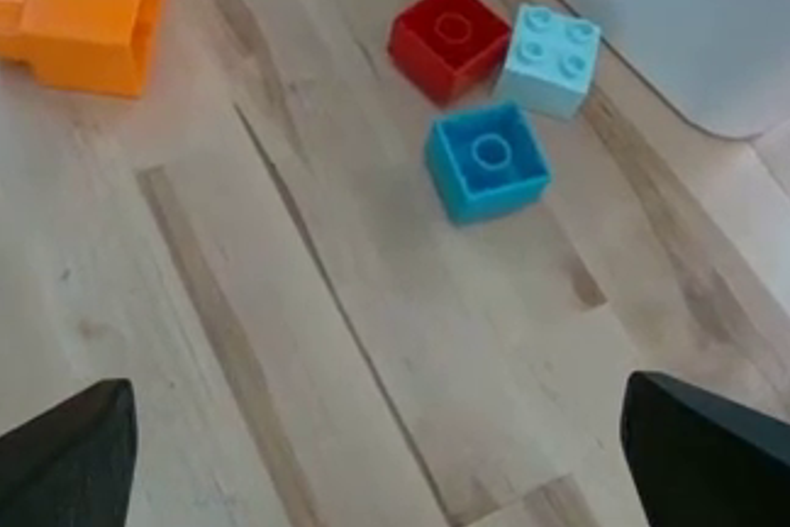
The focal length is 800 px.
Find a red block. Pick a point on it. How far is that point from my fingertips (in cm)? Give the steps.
Where the fingertips would meet: at (400, 421), depth ≈ 10.9 cm
Red block: at (449, 30), depth ≈ 29.3 cm
Ahead = object depth − fingertip depth = 29.3 − 10.9 = 18.4 cm
Right of the fingertips ≈ 3.6 cm
Down from the fingertips ≈ -11.3 cm
Straight-line distance = √(ahead² + right² + down²) = √(18.4² + 3.6² + (-11.3)²) = 21.9 cm
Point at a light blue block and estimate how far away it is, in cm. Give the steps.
Location: (486, 159)
Edges: (466, 113), (506, 213)
Size in the image = √((506 − 466)² + (213 − 113)²) = 108 px
Physical size ≈ 3.7 cm
Depth = focal length × physical size / size in the image = 800 × 3.7 / 108 = 27.4 cm
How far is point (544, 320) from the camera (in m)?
0.272
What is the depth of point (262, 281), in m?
0.269
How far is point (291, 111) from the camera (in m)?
0.295
